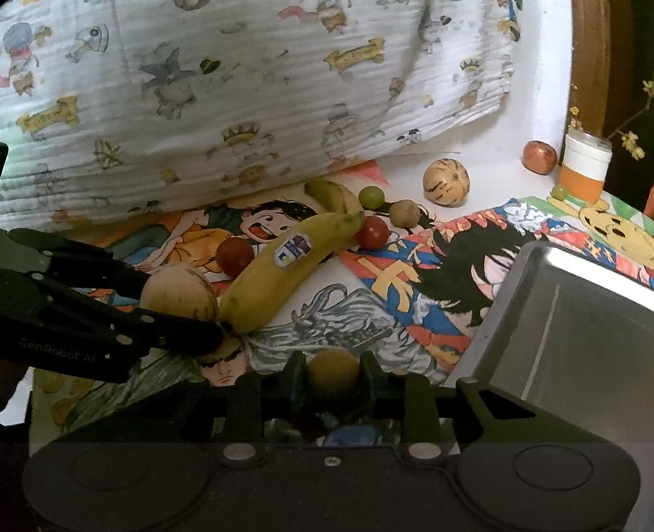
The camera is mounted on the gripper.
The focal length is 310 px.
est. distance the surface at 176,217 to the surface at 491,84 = 45 cm
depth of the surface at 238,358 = 17 cm
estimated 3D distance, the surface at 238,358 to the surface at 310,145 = 23 cm
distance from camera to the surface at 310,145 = 31 cm
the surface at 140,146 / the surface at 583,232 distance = 46 cm
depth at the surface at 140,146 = 24 cm
